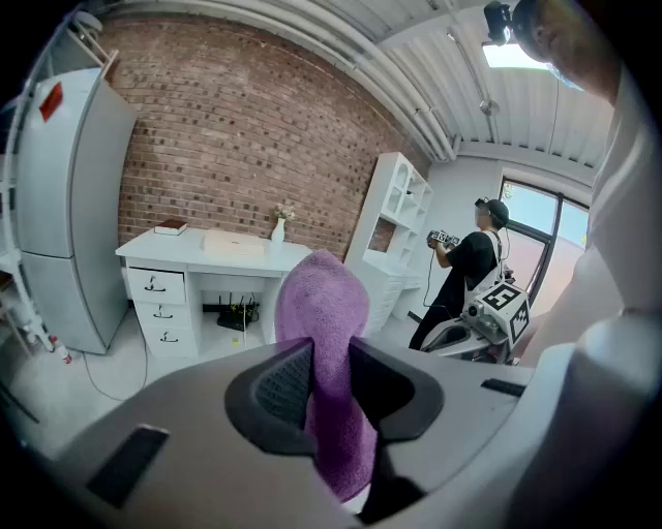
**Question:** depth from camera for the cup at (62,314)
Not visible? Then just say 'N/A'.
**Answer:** N/A

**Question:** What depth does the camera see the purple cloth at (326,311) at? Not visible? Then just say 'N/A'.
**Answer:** 10.2 centimeters

